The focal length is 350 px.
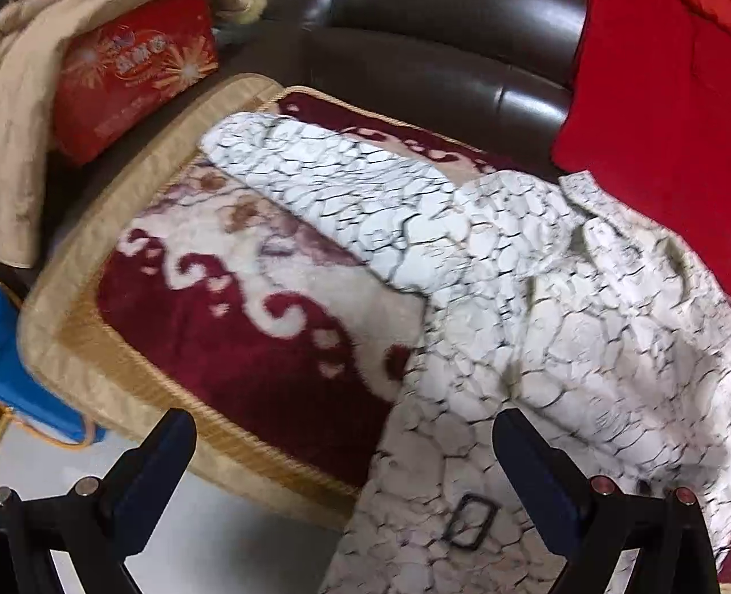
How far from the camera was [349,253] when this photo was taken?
31.9 centimetres

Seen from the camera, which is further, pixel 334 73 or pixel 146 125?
pixel 334 73

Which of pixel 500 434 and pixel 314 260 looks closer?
pixel 500 434

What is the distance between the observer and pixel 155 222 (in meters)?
0.346

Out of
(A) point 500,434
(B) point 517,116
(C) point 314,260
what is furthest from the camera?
(B) point 517,116

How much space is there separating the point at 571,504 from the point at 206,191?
438 millimetres

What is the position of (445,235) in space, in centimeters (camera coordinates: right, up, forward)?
(6.6, 5.1, 28.1)

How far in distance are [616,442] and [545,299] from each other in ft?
0.464

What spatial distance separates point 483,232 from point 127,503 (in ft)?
0.975

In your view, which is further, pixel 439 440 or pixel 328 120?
pixel 328 120

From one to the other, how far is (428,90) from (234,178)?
34.7cm

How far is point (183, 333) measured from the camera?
27.0 centimetres

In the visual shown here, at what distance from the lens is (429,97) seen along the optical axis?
50.3 cm

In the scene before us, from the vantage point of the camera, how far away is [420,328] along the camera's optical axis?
27.9 centimetres

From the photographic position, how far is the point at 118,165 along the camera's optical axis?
34.8 centimetres

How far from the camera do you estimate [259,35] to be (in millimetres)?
533

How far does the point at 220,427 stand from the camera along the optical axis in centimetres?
25.2

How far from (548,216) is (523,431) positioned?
29.4 centimetres

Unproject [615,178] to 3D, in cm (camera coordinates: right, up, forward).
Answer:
(40.5, 19.3, 43.3)

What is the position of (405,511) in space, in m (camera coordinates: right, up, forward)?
(0.029, -0.145, 0.205)

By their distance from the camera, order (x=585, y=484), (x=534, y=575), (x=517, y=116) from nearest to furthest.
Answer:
(x=585, y=484) → (x=534, y=575) → (x=517, y=116)

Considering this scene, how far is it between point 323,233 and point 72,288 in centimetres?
30.4

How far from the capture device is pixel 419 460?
8.75 inches
